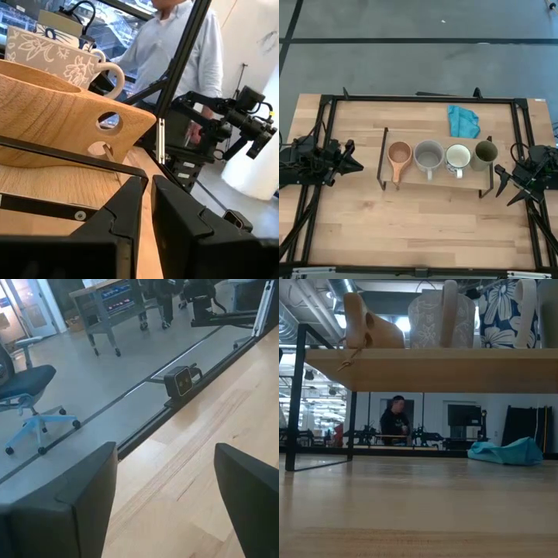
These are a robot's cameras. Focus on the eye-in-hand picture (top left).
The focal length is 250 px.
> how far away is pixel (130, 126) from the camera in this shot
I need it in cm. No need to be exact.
23 cm
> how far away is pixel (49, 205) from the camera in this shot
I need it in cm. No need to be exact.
15 cm
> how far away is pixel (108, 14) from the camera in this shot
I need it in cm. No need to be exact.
317 cm
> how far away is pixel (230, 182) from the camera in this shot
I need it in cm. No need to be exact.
338 cm
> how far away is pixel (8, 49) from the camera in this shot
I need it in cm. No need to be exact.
24 cm
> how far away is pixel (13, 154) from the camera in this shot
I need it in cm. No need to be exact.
17 cm
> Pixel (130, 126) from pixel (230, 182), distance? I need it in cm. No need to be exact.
342 cm
